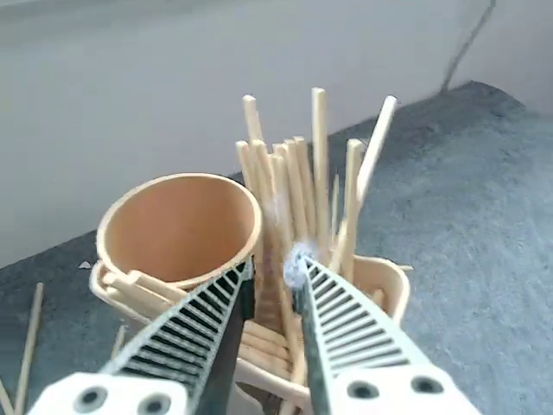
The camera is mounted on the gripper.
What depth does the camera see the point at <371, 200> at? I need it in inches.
18.0 inches.
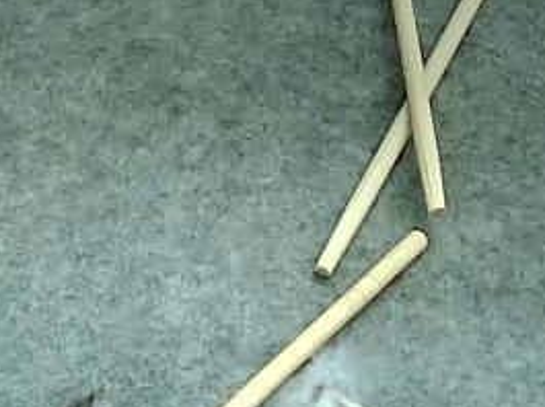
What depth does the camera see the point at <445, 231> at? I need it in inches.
9.9 inches.
